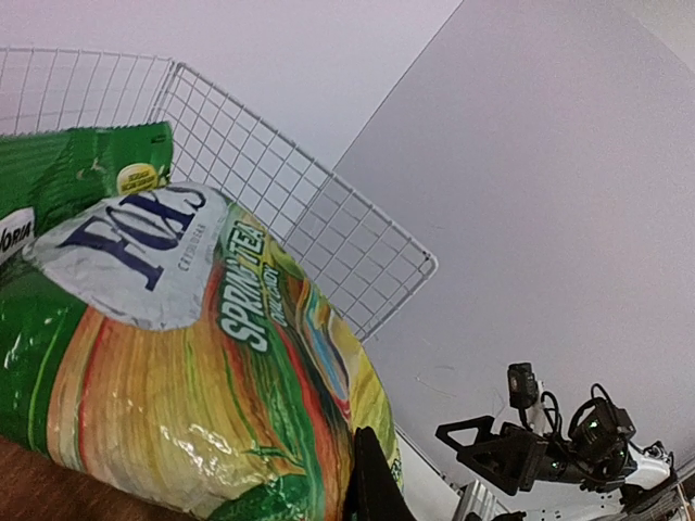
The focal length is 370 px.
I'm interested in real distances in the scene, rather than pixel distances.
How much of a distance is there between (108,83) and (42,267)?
328mm

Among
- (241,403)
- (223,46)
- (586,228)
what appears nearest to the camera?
(241,403)

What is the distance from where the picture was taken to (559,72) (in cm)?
53.2

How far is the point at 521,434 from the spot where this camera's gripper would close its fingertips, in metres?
0.33

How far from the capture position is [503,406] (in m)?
0.67

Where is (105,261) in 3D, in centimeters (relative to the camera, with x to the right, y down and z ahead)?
(-5.7, 0.2, 7.9)

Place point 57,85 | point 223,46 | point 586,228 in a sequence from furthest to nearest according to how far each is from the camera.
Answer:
1. point 586,228
2. point 223,46
3. point 57,85

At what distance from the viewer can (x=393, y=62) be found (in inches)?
24.74

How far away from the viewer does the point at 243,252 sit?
0.368ft

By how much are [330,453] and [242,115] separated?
0.48 m

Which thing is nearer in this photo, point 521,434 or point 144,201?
point 144,201

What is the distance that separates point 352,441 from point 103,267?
0.07 meters

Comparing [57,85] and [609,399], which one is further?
[609,399]

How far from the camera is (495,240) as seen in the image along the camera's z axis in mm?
646

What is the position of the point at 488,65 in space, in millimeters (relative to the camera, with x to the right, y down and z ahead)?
(286, -355, 596)

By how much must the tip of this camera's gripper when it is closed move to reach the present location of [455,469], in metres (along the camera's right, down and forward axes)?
(0.277, 0.449, 0.639)

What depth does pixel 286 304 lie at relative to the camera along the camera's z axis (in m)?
0.10

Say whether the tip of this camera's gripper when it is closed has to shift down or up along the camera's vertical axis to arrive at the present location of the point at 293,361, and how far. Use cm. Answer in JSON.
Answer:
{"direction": "up", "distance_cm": 2.6}

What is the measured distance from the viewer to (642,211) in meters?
0.50

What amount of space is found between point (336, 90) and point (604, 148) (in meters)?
0.49

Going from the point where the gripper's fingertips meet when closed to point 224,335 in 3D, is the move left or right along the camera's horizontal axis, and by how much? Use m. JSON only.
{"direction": "left", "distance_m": 0.025}

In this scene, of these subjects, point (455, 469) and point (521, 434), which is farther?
point (455, 469)

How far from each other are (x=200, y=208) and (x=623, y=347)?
0.75 meters

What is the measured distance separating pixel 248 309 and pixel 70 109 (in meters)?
0.34

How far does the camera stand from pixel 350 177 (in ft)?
2.54

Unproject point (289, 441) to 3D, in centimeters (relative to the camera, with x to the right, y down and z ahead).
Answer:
(-1.0, 3.8, 6.8)

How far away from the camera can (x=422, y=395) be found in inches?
29.93
